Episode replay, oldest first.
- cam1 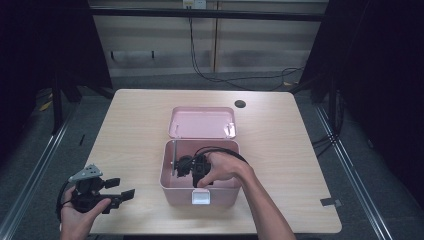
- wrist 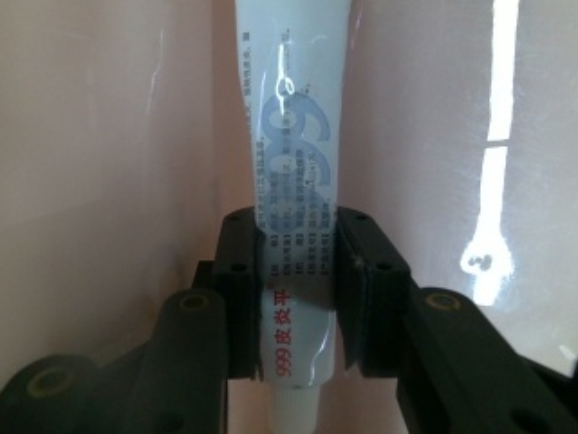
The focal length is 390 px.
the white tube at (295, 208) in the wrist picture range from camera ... 93 mm.
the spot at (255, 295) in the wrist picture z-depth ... 80 mm.
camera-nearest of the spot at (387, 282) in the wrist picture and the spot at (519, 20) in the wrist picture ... The spot at (387, 282) in the wrist picture.
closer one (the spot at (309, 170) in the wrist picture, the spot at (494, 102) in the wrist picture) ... The spot at (309, 170) in the wrist picture.
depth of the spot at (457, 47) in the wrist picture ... 115 mm.
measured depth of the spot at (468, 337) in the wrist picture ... 65 mm.
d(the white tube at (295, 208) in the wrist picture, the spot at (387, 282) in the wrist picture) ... 28 mm.
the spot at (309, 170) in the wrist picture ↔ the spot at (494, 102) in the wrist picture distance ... 63 mm.
